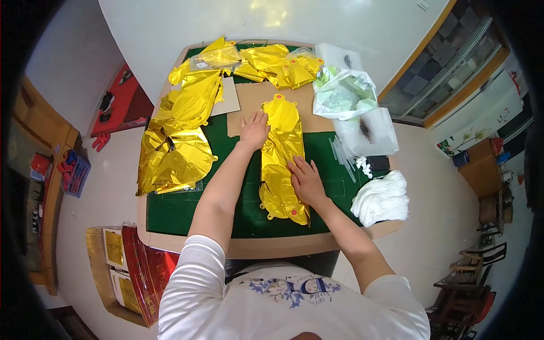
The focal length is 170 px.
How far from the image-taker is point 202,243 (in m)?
0.23

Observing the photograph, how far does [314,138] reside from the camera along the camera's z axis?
0.56m

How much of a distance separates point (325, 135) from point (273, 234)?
0.36 meters

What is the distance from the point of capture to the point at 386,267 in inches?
10.41

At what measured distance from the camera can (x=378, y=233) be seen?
134.4 centimetres

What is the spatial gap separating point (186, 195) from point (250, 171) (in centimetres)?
20.4

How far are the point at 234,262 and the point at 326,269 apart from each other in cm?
33.2

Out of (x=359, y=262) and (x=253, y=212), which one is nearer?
(x=359, y=262)

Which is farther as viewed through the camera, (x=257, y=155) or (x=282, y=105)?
(x=282, y=105)

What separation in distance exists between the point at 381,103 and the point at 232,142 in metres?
1.94

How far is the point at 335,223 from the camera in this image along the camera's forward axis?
0.41 metres

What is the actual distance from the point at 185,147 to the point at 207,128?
106 mm

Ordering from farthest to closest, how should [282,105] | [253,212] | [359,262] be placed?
[282,105] → [253,212] → [359,262]

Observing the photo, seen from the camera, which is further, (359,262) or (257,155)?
(257,155)

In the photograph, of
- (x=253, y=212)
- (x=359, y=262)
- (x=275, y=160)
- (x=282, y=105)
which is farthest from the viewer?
(x=282, y=105)

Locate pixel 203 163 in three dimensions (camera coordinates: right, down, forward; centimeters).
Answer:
(-20.6, -1.2, 48.1)

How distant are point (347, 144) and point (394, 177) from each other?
224mm

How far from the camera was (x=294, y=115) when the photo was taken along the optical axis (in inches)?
22.48

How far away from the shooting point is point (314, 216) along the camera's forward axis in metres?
0.48

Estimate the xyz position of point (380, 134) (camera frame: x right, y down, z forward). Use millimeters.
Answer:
(419, -129, 578)

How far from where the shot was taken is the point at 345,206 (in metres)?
0.50

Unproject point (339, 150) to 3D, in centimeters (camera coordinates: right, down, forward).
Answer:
(22.0, -5.7, 55.5)

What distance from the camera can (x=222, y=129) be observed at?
21.23 inches
